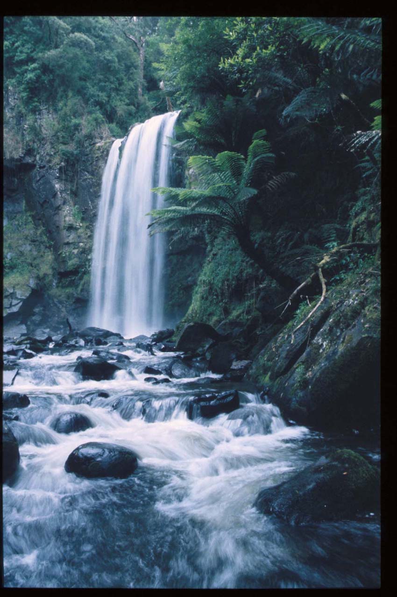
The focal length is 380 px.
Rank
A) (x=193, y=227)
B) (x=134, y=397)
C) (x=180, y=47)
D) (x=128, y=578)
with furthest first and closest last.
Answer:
1. (x=180, y=47)
2. (x=193, y=227)
3. (x=134, y=397)
4. (x=128, y=578)

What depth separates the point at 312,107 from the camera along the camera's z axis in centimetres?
570

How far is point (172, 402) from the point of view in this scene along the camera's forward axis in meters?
5.25

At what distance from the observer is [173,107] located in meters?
18.8

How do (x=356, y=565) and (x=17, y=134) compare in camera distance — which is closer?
(x=356, y=565)

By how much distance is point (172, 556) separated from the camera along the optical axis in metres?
2.40

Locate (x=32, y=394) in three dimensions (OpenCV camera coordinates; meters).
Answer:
(-2.66, 1.54, 6.06)

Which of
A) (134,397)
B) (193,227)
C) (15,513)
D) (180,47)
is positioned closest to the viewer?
(15,513)

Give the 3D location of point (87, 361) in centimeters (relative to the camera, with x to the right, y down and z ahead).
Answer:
(-222, 126, 756)

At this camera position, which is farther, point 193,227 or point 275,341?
point 193,227

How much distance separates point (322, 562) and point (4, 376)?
6.49 metres

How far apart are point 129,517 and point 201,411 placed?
2.15 metres

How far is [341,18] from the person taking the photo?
5184 mm

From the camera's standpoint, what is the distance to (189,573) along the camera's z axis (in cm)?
228

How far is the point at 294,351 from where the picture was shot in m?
5.27

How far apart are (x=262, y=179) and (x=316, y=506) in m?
6.33

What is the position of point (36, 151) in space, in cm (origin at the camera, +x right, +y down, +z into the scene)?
(-732, -666, 1711)

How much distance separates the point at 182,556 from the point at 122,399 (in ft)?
10.7

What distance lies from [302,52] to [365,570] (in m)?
7.74

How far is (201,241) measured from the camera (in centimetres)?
1397

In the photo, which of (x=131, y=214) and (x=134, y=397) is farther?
(x=131, y=214)

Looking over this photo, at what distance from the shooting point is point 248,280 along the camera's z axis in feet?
28.3

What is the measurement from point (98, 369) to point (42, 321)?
32.5ft
